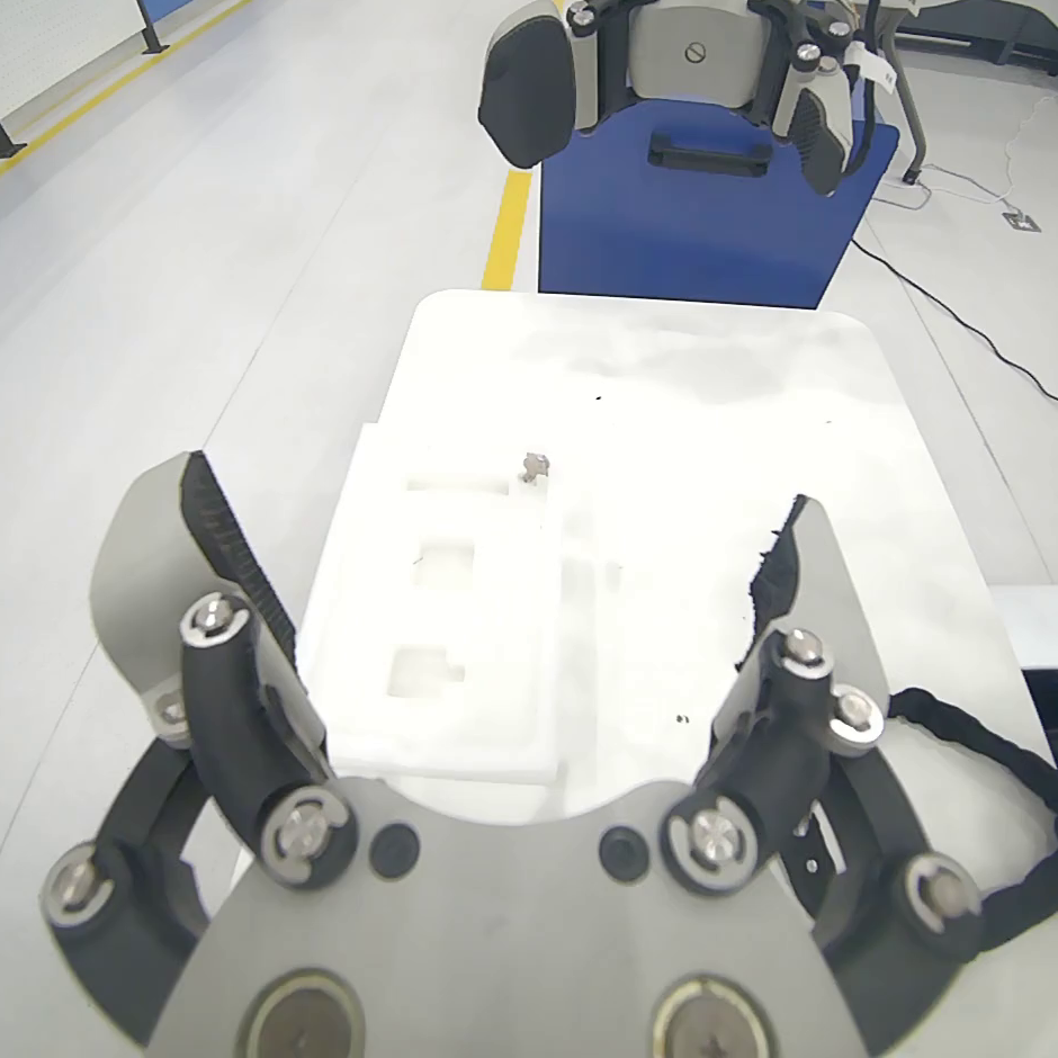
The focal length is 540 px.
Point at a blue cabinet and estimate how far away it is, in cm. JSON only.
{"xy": [702, 216], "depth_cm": 68.2}
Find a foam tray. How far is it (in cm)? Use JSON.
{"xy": [453, 656], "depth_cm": 41.0}
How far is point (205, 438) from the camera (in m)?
1.378
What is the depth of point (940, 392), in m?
1.450
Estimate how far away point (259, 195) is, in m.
2.117
